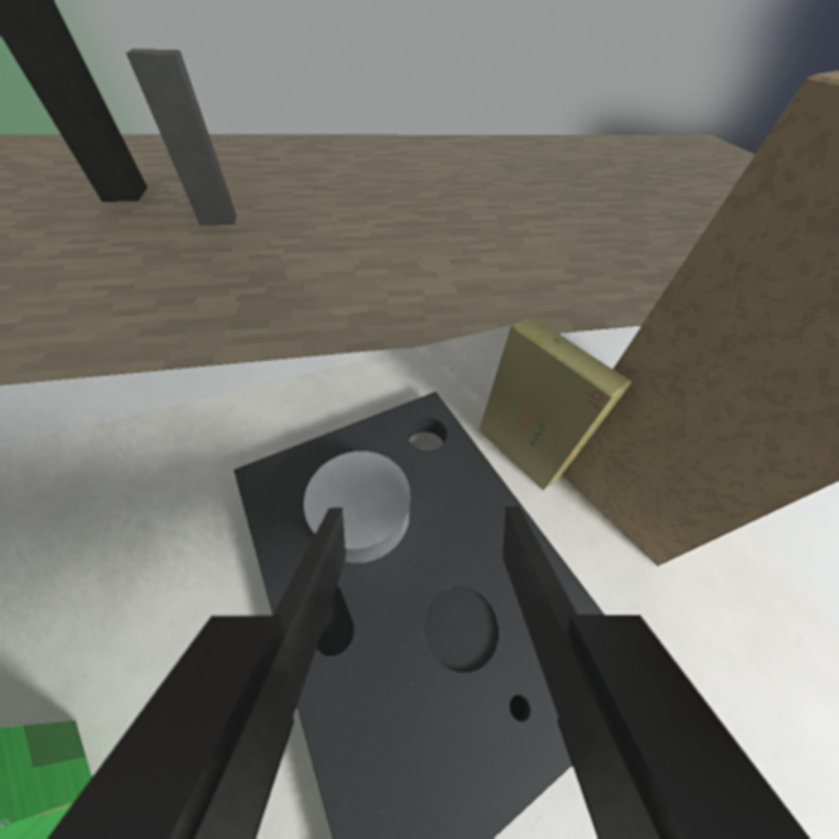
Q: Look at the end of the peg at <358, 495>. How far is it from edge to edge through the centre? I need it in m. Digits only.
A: 0.05
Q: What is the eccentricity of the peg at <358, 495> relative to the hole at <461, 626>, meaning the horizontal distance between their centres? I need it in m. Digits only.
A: 0.07
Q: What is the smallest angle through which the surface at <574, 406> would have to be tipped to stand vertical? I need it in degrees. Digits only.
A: 0
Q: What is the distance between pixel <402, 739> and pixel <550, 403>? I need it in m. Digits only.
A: 0.16
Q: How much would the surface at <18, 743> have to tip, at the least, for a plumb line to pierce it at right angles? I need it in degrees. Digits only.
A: 90
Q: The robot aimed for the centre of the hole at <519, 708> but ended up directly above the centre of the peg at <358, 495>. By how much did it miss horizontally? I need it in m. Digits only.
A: 0.11
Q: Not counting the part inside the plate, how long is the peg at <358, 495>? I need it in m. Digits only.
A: 0.02
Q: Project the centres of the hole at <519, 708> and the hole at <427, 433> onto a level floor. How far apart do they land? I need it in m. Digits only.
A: 0.14
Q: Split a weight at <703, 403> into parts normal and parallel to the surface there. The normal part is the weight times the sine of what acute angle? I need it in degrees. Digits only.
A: 0
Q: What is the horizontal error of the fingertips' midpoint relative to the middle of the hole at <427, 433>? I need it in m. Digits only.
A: 0.08
